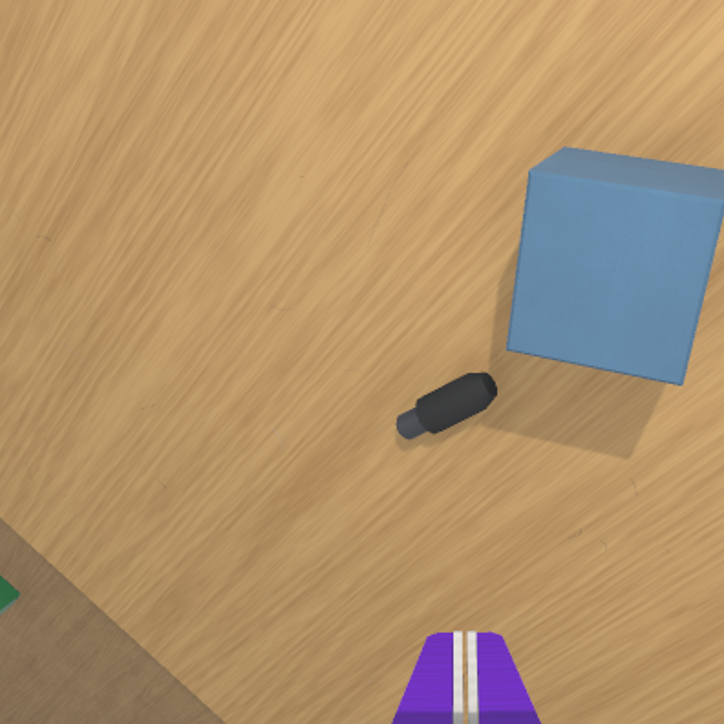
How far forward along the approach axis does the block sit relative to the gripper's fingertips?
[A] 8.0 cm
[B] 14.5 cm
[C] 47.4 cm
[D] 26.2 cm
[B]
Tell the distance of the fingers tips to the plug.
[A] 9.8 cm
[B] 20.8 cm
[B]
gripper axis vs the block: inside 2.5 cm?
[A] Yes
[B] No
[B]
